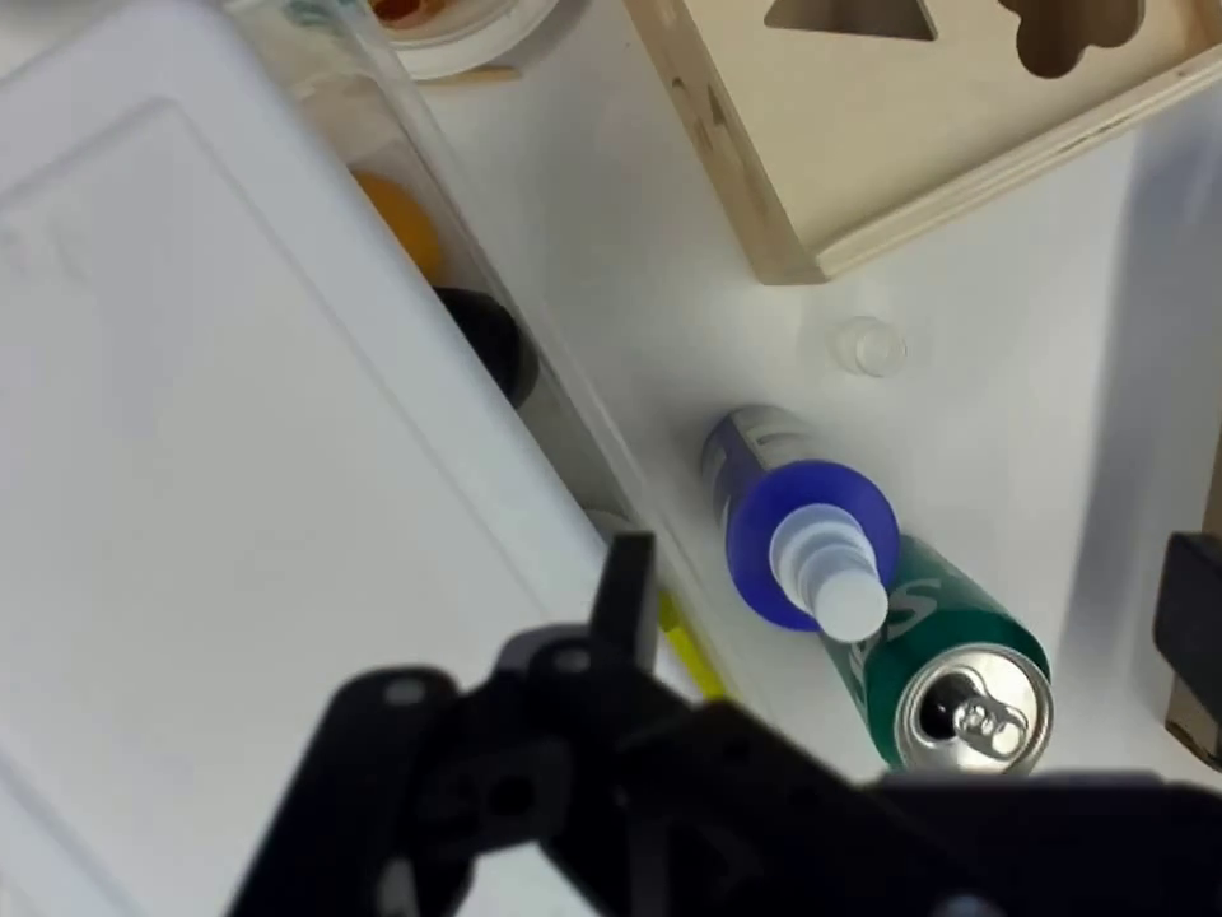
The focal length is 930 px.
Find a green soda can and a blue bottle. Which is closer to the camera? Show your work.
Green soda can: at (946, 676), depth ≈ 30.4 cm
Blue bottle: at (805, 513), depth ≈ 25.1 cm
Comparison: 25.1 < 30.4
Answer: blue bottle
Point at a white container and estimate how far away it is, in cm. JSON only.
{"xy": [245, 511], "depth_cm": 26.7}
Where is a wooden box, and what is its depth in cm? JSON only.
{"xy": [872, 110], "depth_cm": 25.4}
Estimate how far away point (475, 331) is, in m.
0.35
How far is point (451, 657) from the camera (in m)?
0.28
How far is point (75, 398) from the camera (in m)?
0.26
